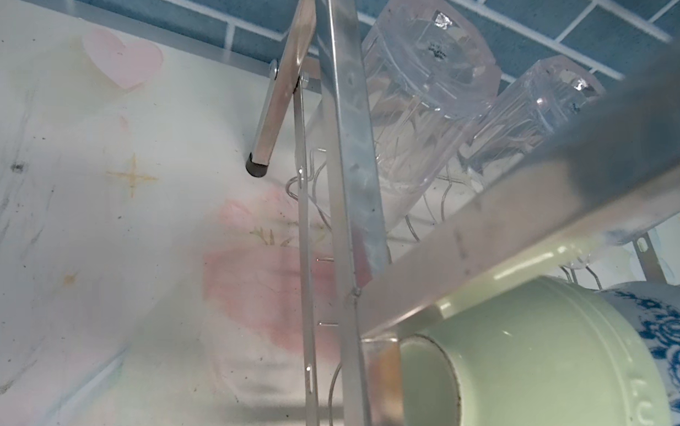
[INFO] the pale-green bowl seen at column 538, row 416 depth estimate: 0.116m
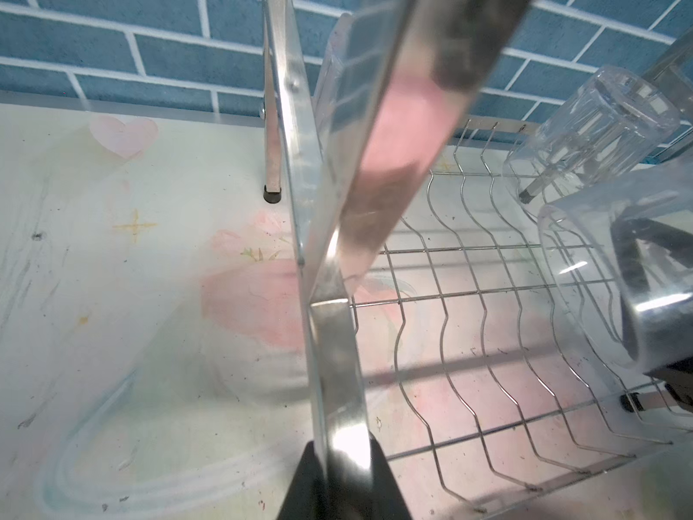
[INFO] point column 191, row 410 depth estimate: 0.182m
